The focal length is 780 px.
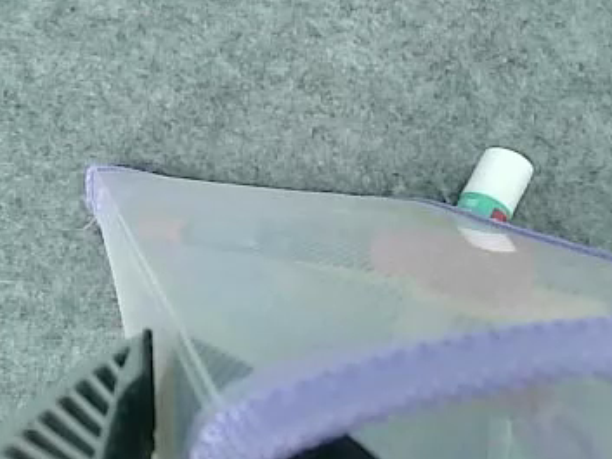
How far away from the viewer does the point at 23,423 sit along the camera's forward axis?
0.346ft

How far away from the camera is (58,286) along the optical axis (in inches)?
10.82

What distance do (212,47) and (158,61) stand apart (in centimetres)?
2.2

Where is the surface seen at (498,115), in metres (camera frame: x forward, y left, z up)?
(0.324, -0.076, 0.046)

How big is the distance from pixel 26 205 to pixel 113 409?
0.608 ft

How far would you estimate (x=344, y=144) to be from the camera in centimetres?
30.8

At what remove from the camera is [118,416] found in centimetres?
11.1

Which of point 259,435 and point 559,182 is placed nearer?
point 259,435

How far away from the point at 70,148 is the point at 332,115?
102mm

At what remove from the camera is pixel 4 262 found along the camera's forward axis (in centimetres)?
27.2

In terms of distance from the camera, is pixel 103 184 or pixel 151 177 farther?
pixel 151 177

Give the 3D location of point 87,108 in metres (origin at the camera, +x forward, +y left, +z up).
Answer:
(0.289, 0.082, 0.046)

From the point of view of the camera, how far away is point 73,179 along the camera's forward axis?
0.929 feet

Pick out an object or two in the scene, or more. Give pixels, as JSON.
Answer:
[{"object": "pouch", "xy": [396, 316]}]

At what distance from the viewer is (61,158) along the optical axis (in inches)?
11.16

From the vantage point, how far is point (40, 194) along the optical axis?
27.9 cm

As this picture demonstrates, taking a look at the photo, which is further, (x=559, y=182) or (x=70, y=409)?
(x=559, y=182)
